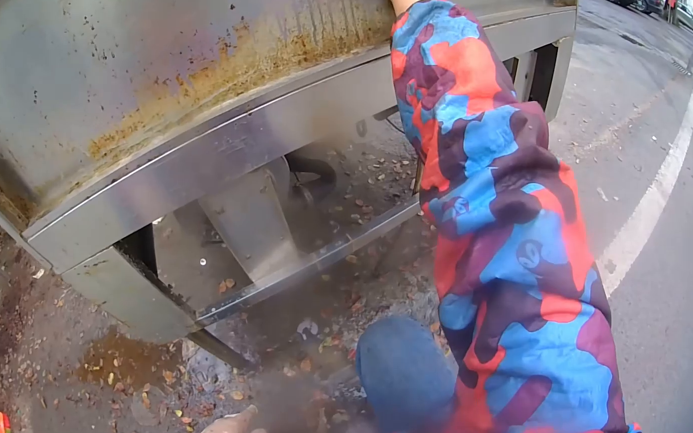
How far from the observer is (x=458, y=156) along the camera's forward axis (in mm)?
208

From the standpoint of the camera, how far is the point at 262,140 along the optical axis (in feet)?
1.18

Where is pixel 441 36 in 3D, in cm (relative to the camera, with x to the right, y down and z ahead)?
(9.1, -15.9, 23.3)

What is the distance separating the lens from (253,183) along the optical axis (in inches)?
15.82

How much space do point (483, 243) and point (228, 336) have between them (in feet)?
3.31

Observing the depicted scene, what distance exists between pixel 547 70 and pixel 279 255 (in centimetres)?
85.8

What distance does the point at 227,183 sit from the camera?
1.232 ft

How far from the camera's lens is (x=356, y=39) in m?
0.38

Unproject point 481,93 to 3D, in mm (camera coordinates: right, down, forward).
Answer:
(104, -89, 203)

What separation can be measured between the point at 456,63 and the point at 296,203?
45.0cm

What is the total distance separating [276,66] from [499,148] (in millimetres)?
288

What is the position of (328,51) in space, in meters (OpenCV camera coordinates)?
(-0.020, -0.220, 0.368)

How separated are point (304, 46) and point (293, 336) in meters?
0.87

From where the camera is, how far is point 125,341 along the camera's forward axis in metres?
0.95

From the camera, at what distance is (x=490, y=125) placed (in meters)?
0.19

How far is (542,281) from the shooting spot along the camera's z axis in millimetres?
141

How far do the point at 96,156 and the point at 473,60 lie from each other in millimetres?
424

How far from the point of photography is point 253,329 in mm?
977
